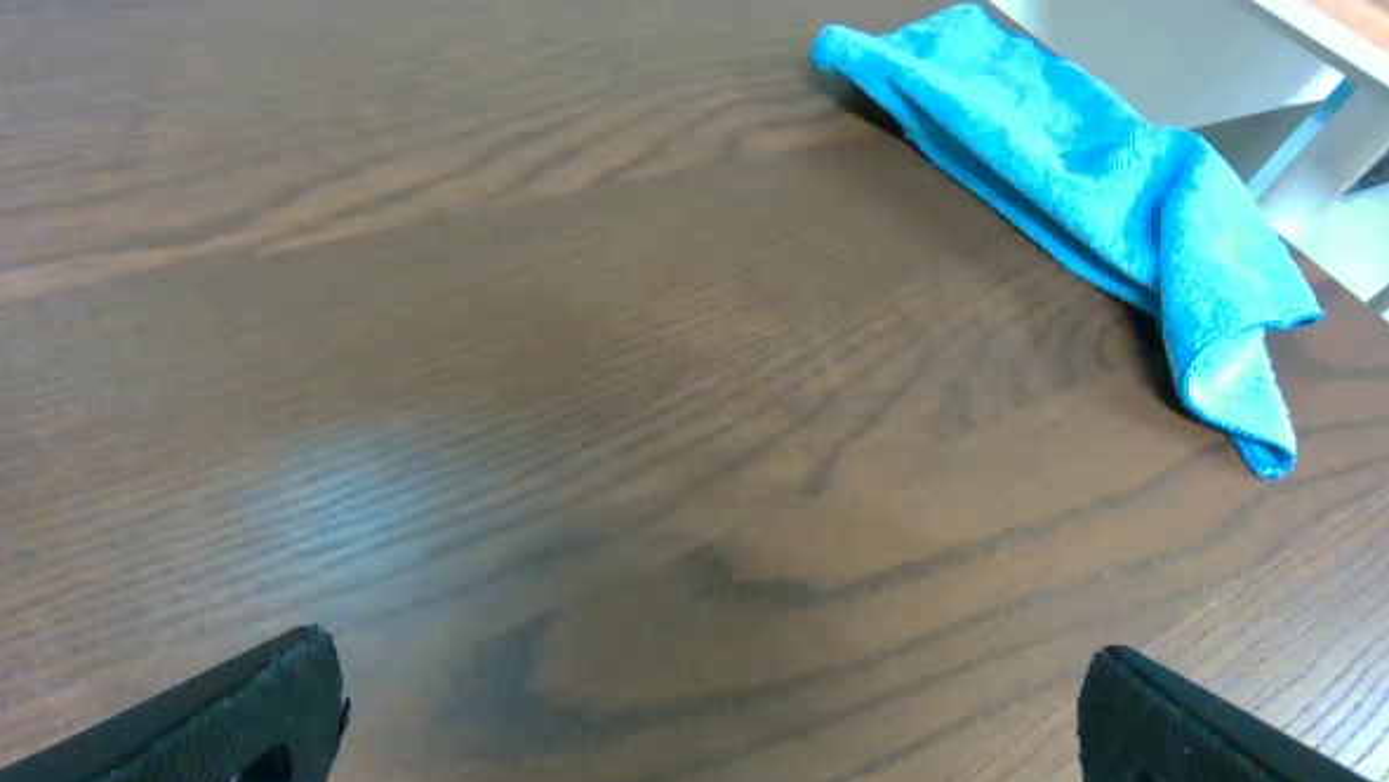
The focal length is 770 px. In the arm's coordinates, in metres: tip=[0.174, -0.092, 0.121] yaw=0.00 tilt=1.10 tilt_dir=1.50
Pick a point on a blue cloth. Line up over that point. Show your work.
Blue cloth: at (1091, 175)
Going straight down, the gripper lands: below the picture
Gap right in the picture: about 0.201 m
Gap up in the picture: about 0.295 m
Picture right, in the arm's axes = (cos(yaw), sin(yaw)) = (cos(0.00), sin(0.00)) = (1.000, 0.000)
Picture up, in the arm's axes = (-sin(yaw), cos(yaw)) = (0.000, 1.000)
Move = gap right * picture right + gap up * picture up = 0.201 * (1.000, 0.000) + 0.295 * (0.000, 1.000) = (0.201, 0.295) m
Target = tip + move = (0.174, -0.092) + (0.201, 0.295) = (0.375, 0.203) m
Distance to move = sqrt(0.201^2 + 0.295^2) = 0.357 m
Already lined up (within 0.02 m)? 0.357 >= 0.02, so no
